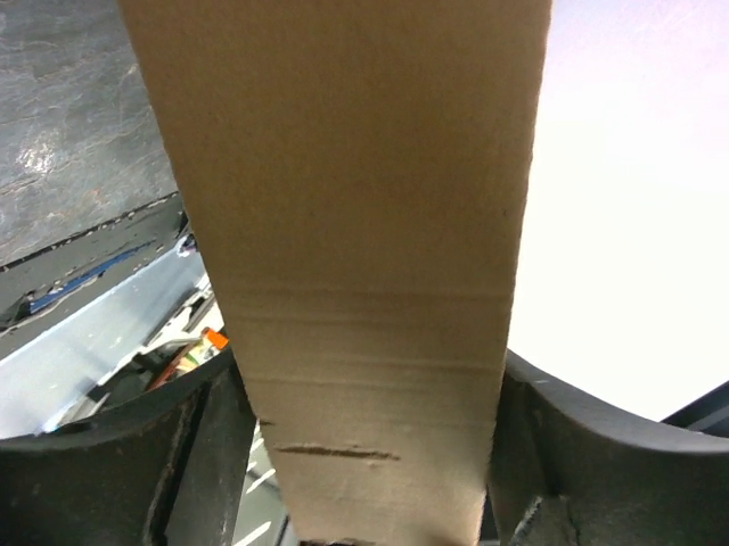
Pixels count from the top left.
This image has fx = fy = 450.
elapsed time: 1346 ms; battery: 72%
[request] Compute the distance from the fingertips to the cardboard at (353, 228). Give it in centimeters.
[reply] about 8.1 centimeters
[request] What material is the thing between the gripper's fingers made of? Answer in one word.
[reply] Cardboard
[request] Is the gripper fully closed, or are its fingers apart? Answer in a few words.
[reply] Fingers apart, not fully closed
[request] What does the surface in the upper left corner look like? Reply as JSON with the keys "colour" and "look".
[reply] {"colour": "dark grey", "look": "stone-like with fine lines"}
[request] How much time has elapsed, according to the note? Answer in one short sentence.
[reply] The elapsed time is 1346 ms.
